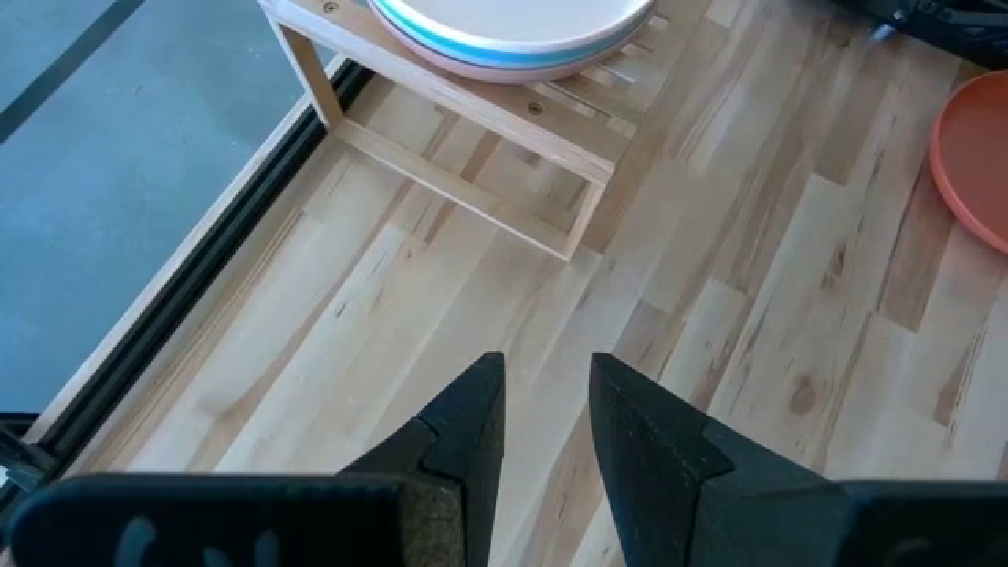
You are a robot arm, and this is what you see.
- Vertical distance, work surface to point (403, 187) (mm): 0
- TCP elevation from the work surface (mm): 305
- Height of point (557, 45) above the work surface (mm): 205
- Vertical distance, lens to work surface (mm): 415
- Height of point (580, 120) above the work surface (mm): 168
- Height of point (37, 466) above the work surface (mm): 28
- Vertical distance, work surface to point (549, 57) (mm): 198
